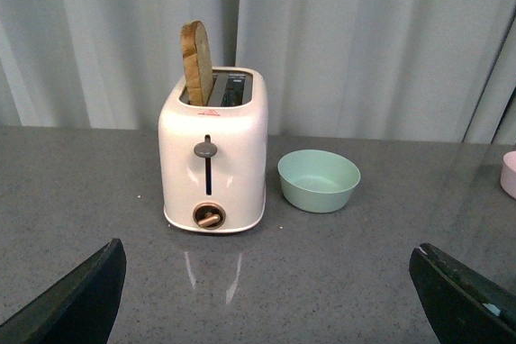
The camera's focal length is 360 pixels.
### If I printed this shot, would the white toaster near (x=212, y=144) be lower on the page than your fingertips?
No.

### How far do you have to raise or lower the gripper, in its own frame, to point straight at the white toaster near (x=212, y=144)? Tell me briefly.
Move 8.7 cm down.

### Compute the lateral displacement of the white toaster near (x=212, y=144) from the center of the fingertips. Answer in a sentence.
Measured sideways from the fingers, the position of the white toaster near (x=212, y=144) is 3.0 cm left.

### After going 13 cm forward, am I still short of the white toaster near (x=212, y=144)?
Yes

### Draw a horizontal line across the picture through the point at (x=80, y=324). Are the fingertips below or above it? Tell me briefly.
In the picture, the fingertips are above the point at (x=80, y=324).

